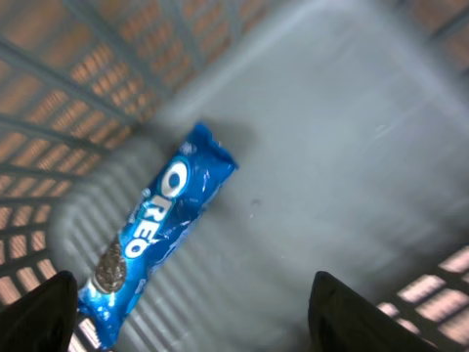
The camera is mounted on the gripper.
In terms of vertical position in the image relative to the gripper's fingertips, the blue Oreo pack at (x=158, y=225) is further up.
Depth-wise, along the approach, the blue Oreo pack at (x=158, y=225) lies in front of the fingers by 5.5 in.
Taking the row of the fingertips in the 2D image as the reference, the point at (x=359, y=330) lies below it.
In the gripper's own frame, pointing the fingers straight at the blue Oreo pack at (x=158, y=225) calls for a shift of 0.9 in to the left and 2.9 in down.
